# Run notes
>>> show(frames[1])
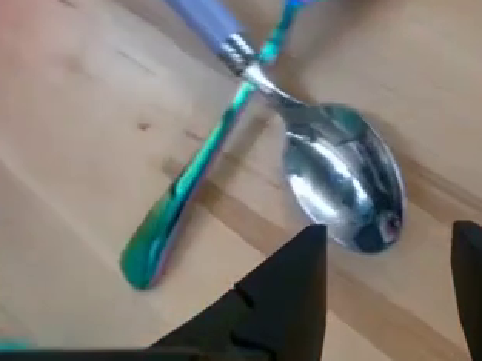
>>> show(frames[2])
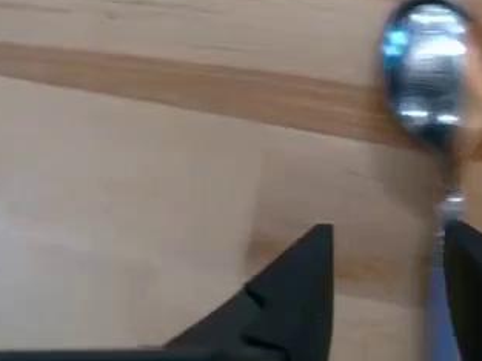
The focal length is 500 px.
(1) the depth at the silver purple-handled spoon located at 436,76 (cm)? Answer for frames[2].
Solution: 13.1 cm.
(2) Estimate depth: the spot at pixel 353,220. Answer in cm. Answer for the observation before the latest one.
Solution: 14.7 cm.
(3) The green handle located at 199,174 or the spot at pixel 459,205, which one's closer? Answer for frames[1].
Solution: The spot at pixel 459,205.
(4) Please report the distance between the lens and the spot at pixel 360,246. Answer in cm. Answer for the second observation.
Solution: 13.7 cm.
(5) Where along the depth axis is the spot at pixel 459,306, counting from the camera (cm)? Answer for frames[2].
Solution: 8.7 cm.
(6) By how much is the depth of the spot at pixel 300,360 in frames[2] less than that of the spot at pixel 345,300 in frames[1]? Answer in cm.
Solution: 9.4 cm.
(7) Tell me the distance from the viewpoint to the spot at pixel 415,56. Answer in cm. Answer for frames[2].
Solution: 13.3 cm.
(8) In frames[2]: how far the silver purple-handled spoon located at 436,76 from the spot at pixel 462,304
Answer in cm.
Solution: 7.1 cm.
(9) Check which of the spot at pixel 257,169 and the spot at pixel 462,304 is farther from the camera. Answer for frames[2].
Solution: The spot at pixel 257,169.
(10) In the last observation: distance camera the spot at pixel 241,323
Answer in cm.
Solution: 6.5 cm.
